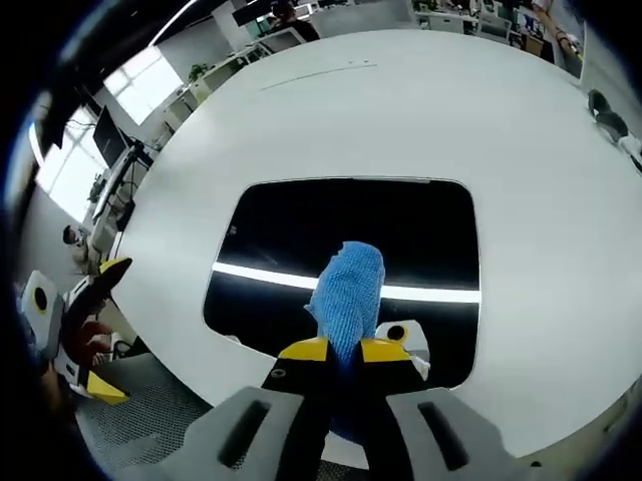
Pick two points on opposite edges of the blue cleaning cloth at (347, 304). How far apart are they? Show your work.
Real span ≈ 3.6 cm
Edge pixels: (315, 290), (376, 318)
Apparent span = √((376 − 315)² + (318 − 290)²) = 67 px
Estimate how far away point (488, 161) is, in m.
0.15
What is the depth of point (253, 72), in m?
0.56
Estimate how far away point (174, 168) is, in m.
0.35
